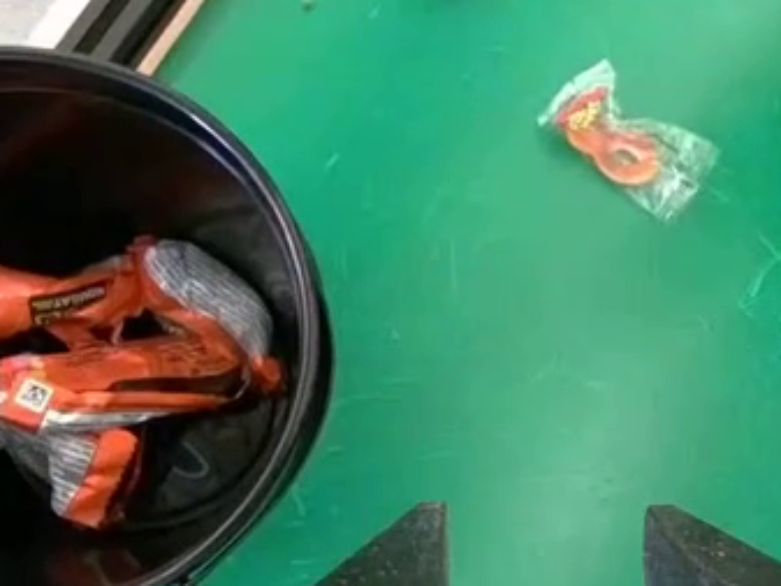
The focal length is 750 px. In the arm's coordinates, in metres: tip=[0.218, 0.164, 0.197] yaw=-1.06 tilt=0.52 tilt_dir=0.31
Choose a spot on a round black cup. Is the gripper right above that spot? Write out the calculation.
Round black cup: at (15, 156)
Spot straight below the gripper: (451, 530)
Offset right in the image ~ -0.140 m
Offset up in the image ~ 0.112 m
Image right, in the arm's axes = (cos(yaw), sin(yaw)) = (cos(-1.06), sin(-1.06)) = (0.489, -0.872)
Image up, in the arm's axes = (-sin(yaw), cos(yaw)) = (0.872, 0.489)
Move = offset right * image right + offset up * image up = -0.140 * (0.489, -0.872) + 0.112 * (0.872, 0.489) = (0.029, 0.177) m
Target = tip + move = (0.218, 0.164) + (0.029, 0.177) = (0.247, 0.341) m
Distance to move = sqrt(0.029**2 + 0.177**2) = 0.179 m
Lined up (within 0.02 m)? 0.179 >= 0.02, so no
